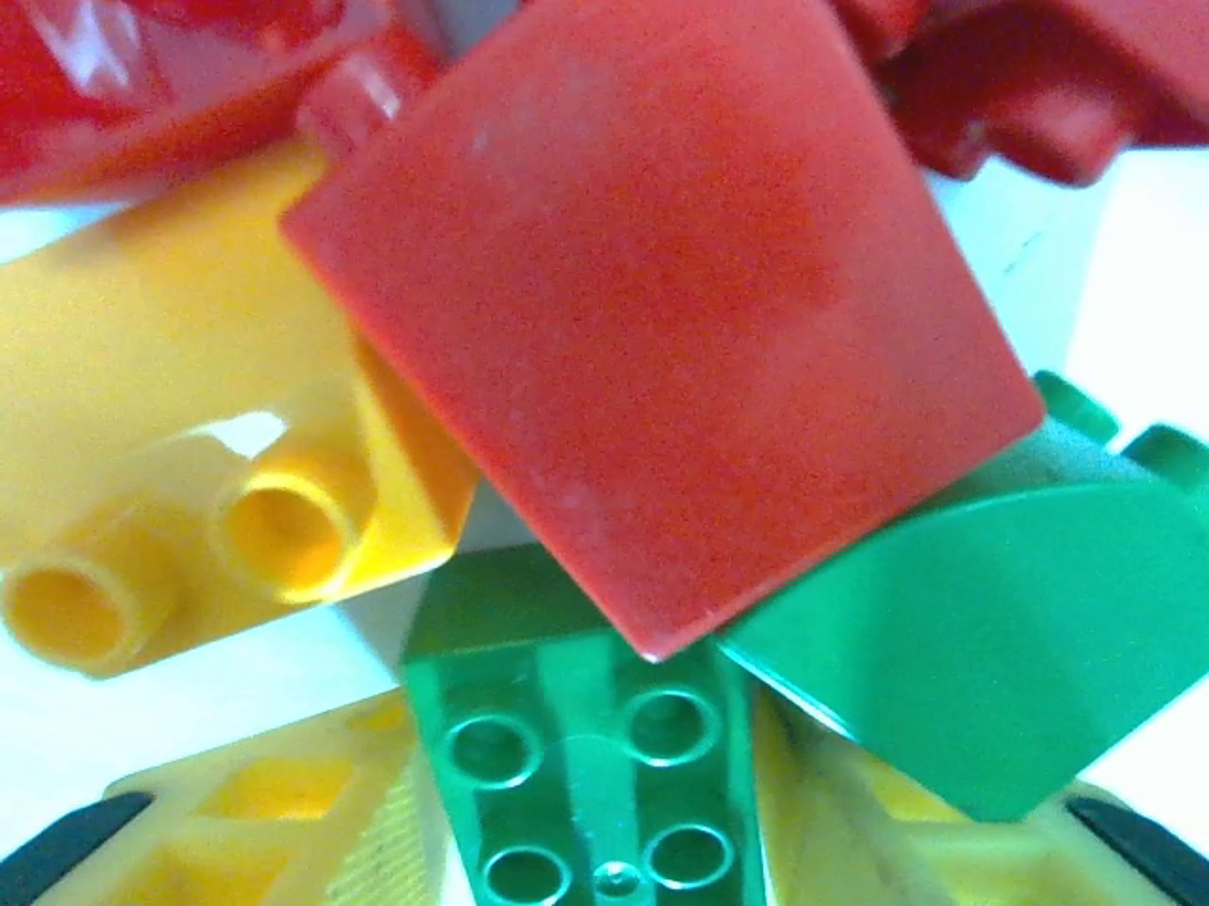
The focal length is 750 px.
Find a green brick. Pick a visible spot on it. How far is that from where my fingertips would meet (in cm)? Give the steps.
Where the fingertips would meet: pixel (611, 718), depth ≈ 9.4 cm
Green brick: pixel (594, 765), depth ≈ 7.3 cm
Forward = object depth - fingertip depth = 7.3 - 9.4 = -2.1 cm
Right of the fingertips ≈ -0.2 cm
Down from the fingertips ≈ -0.3 cm
Distance = √(forward² + right² + down²) = √((-2.1)² + (-0.2)² + (-0.3)²) = 2.1 cm
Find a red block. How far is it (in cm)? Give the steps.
Location: (648, 250)
Edges: (453, 431), (897, 140)
Size in the image = √((897 - 453)² + (431 - 140)²) = 531 px
True size ≈ 3.0 cm
Distance = focal length × true size / size in the image = 750 × 3.0 / 531 = 4.2 cm
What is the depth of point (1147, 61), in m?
0.039
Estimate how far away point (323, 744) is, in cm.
7.3
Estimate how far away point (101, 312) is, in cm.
5.4
